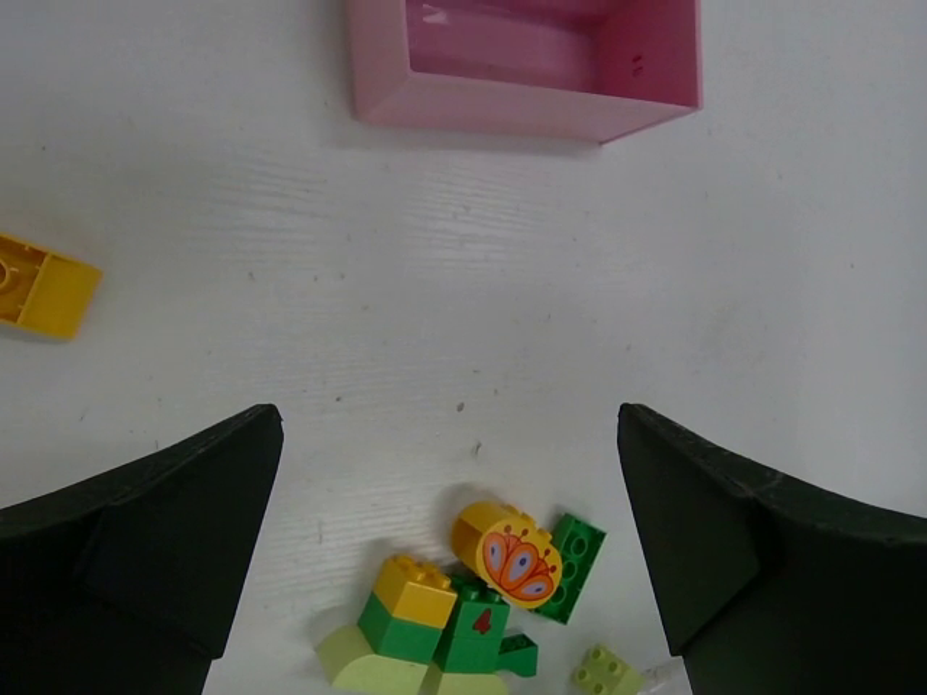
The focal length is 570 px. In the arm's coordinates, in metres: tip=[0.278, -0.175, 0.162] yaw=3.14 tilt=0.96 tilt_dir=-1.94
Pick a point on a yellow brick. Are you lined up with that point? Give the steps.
Yellow brick: pixel (42, 287)
Spot straight below the gripper: (316, 383)
Offset right in the picture ≈ -0.108 m
Offset up in the picture ≈ 0.042 m
Picture right, in the arm's axes = (cos(yaw), sin(yaw)) = (cos(3.14), sin(3.14)) = (-1.000, 0.002)
Picture up, in the arm's axes = (-sin(yaw), cos(yaw)) = (-0.002, -1.000)
Move = offset right · picture right + offset up · picture up = -0.108 · (-1.000, 0.002) + 0.042 · (-0.002, -1.000) = (0.108, -0.042) m
New position = tip + move = (0.278, -0.175) + (0.108, -0.042) = (0.386, -0.217) m
Length of the move = √(0.108² + (-0.042)²) = 0.116 m
Lined up (within 0.02 m)? 0.116 ≥ 0.02, so no
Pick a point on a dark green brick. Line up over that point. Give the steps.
Dark green brick: pixel (477, 634)
Spot straight below the gripper: (316, 383)
Offset right in the picture ≈ 0.078 m
Offset up in the picture ≈ -0.137 m
Picture right, in the arm's axes = (cos(yaw), sin(yaw)) = (cos(3.14), sin(3.14)) = (-1.000, 0.002)
Picture up, in the arm's axes = (-sin(yaw), cos(yaw)) = (-0.002, -1.000)
Move = offset right · picture right + offset up · picture up = 0.078 · (-1.000, 0.002) + (-0.137) · (-0.002, -1.000) = (-0.078, 0.137) m
New position = tip + move = (0.278, -0.175) + (-0.078, 0.137) = (0.200, -0.038) m
Length of the move = √((-0.078)² + 0.137²) = 0.158 m
Lined up already (within 0.02 m)? 0.158 ≥ 0.02, so no
